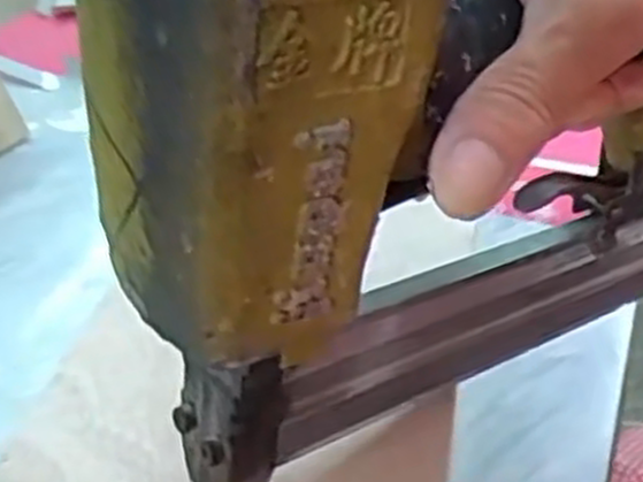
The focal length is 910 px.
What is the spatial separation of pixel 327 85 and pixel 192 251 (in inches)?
1.58

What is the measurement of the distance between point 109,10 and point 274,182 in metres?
0.043

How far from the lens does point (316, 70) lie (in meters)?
0.164

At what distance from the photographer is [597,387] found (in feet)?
1.328

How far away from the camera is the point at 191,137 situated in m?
0.163

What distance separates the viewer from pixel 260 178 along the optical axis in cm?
16.9

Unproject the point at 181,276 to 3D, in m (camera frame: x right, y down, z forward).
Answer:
(-0.027, 0.007, 0.183)

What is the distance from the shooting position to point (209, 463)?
231mm

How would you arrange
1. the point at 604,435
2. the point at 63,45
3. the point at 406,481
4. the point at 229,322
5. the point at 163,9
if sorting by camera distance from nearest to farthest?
the point at 163,9 → the point at 229,322 → the point at 406,481 → the point at 604,435 → the point at 63,45

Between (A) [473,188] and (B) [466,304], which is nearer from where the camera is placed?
(A) [473,188]

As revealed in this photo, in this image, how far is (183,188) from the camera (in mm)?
169

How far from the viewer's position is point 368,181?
0.186m

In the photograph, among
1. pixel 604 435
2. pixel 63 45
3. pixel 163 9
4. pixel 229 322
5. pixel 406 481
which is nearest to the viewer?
pixel 163 9

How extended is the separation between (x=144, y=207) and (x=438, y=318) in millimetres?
107

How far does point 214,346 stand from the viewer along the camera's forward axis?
18.9cm

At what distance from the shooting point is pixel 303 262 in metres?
0.186

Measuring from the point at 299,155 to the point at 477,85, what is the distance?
0.056 meters

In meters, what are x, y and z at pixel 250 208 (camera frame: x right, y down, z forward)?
(-0.013, -0.006, 0.171)

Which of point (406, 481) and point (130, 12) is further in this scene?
point (406, 481)

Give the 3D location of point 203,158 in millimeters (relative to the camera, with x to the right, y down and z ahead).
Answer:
(-21, -15, 163)

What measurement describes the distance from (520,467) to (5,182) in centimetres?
34.9

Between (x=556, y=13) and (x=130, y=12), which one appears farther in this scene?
(x=556, y=13)
